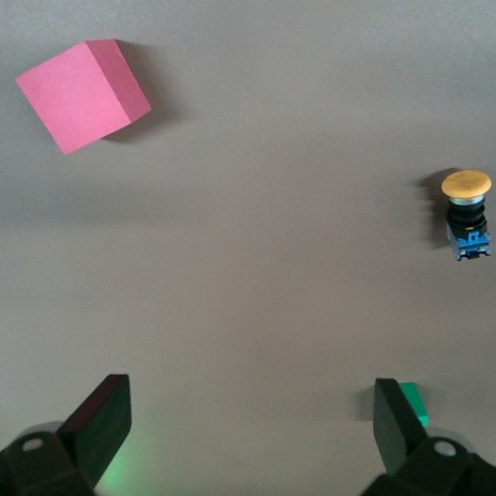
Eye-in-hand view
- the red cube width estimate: 78mm
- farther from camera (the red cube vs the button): the button
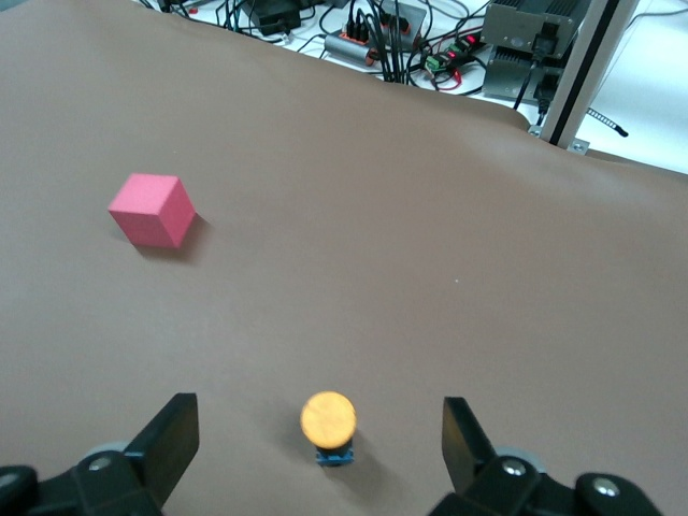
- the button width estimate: 38mm
